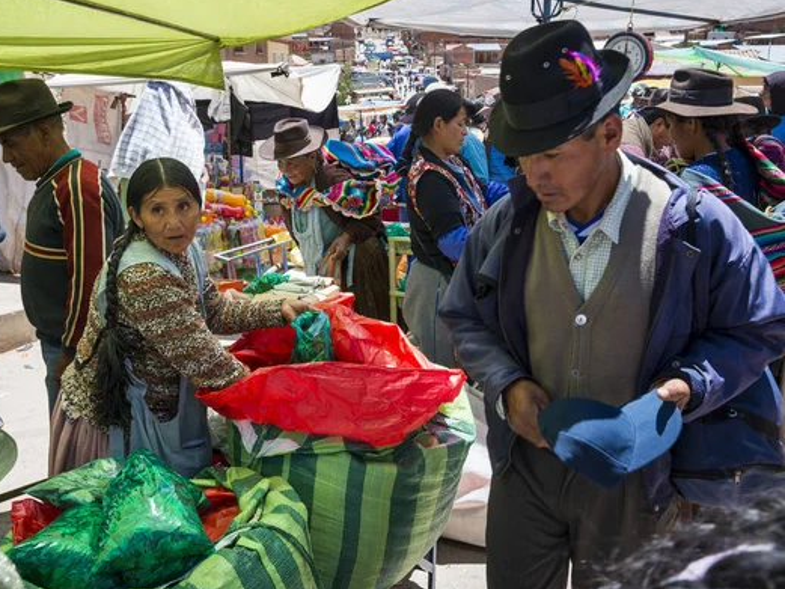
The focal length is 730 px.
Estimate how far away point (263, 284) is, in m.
2.969
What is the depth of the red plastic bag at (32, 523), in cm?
195.9
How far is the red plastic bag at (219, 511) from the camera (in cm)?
202.6
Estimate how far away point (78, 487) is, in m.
1.956
